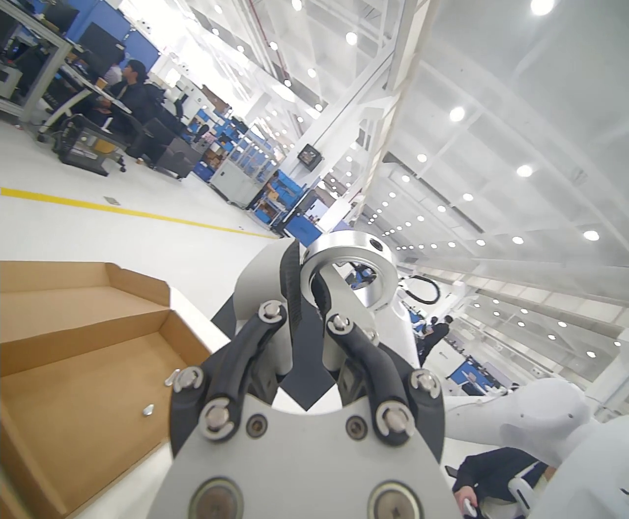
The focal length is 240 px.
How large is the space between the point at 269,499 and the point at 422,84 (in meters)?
6.865

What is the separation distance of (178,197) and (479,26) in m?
5.687

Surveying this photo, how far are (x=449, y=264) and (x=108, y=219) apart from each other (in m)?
9.147

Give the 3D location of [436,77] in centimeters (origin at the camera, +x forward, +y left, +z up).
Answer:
(464.3, -270.5, 387.4)

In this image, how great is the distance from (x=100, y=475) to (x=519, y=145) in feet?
21.847

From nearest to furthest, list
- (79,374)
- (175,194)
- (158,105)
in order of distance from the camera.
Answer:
(79,374) < (158,105) < (175,194)

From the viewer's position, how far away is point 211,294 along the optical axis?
7.640 feet

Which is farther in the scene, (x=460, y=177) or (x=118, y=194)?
(x=460, y=177)

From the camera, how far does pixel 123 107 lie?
2.439 metres

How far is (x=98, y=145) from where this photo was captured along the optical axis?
93.78 inches

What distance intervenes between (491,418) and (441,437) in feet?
1.774

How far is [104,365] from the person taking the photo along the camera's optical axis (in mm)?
383

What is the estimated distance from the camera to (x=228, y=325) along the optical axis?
1.332m

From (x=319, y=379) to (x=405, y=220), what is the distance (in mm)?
7967

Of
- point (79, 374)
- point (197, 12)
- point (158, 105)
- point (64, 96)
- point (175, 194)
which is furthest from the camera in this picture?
point (197, 12)

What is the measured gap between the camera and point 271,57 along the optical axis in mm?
5579

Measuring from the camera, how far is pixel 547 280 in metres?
5.778

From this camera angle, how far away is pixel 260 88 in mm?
6377

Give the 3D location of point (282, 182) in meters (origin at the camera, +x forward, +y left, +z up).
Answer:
(5.829, 0.592, 2.009)

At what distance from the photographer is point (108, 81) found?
2.238m

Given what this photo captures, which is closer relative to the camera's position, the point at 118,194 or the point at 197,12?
the point at 118,194

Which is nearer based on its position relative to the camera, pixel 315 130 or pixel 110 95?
pixel 110 95

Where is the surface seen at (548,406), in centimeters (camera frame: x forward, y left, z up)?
(34.1, -39.4, -23.4)
